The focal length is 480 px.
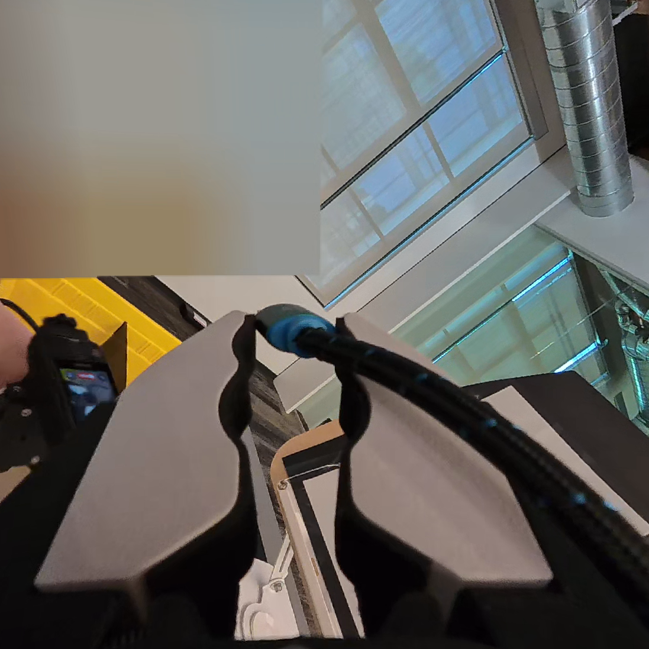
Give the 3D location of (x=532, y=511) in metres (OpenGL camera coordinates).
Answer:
(0.031, -0.029, -0.073)

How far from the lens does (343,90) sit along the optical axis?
3.097m

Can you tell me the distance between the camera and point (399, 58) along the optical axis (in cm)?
311.2

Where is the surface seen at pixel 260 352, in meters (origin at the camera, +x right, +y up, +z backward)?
(-0.545, -0.242, -3.925)

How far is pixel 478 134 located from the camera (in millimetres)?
3630

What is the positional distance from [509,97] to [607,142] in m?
0.847

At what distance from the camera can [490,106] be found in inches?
139.15

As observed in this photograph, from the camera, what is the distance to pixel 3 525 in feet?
0.221

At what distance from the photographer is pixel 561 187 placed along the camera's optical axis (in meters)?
3.592

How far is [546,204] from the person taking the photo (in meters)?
3.573

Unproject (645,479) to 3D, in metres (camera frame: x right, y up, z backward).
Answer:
(0.334, -0.164, -0.510)

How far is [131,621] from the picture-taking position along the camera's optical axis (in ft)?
0.199

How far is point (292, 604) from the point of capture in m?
0.655
